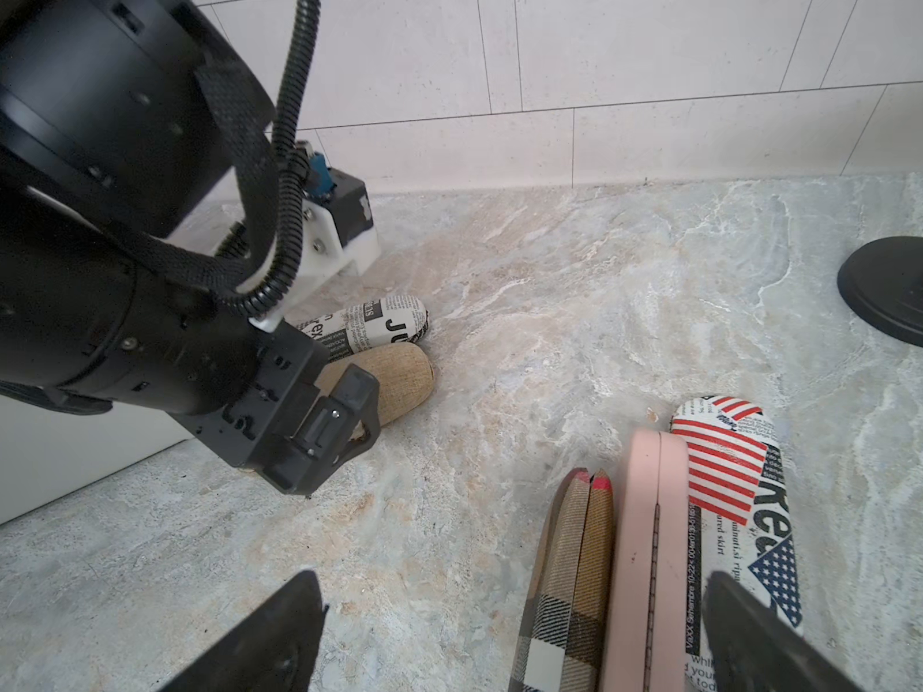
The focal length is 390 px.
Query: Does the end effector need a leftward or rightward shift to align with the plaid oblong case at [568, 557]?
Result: right
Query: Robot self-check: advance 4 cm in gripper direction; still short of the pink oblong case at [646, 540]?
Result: yes
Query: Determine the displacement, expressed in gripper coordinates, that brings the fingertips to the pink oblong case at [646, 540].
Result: right by 6.5 cm, down by 6.1 cm, forward by 6.7 cm
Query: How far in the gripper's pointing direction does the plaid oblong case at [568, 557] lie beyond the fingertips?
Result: approx. 7.0 cm
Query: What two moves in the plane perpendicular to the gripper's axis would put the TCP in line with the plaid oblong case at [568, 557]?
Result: right by 2.9 cm, down by 7.6 cm
